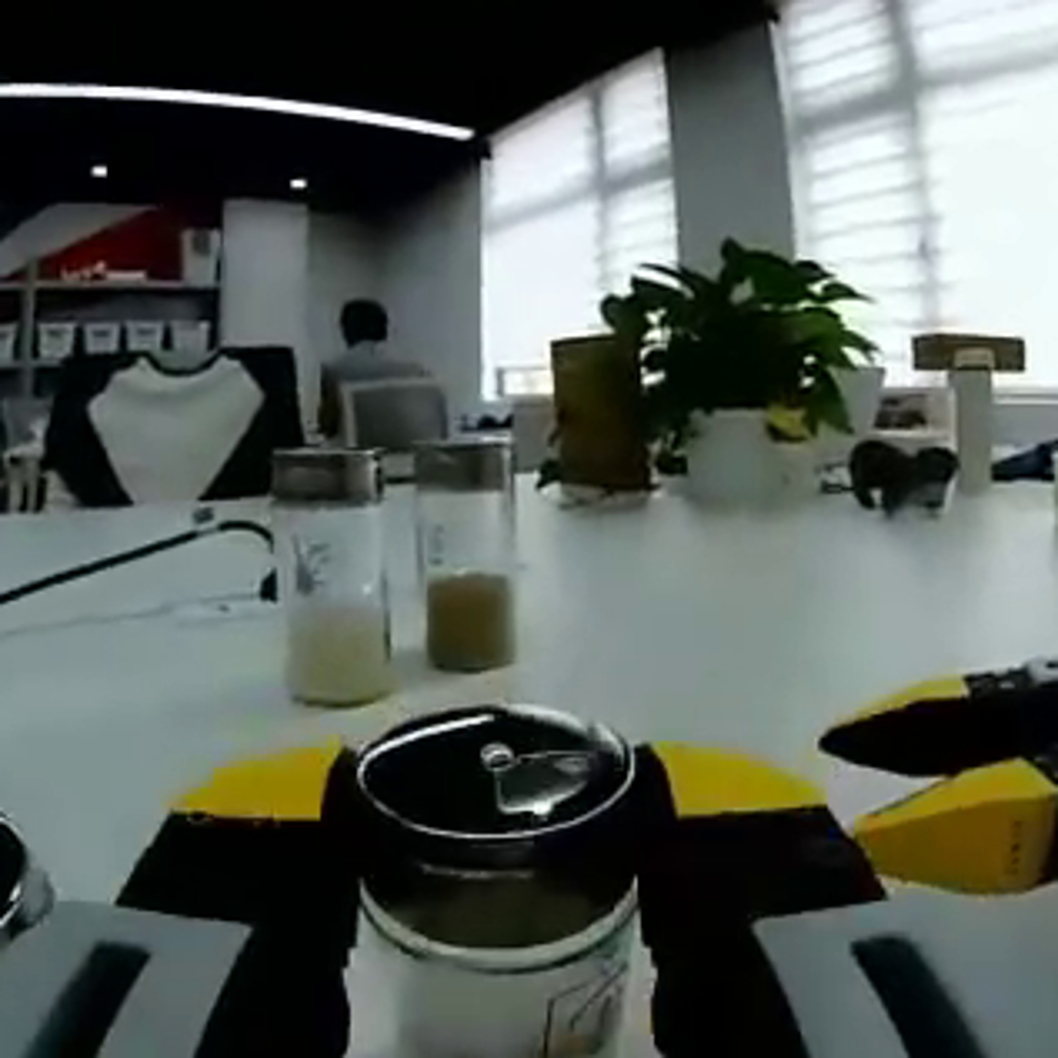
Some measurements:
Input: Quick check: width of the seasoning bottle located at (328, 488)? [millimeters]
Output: I'd estimate 47 mm.
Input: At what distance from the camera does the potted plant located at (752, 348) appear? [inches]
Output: Roughly 34.8 in from the viewpoint.
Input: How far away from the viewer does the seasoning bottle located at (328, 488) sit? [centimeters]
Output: Around 30.3 cm.
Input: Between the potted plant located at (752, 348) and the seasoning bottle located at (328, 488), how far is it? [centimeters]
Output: It comes to 72.3 cm.
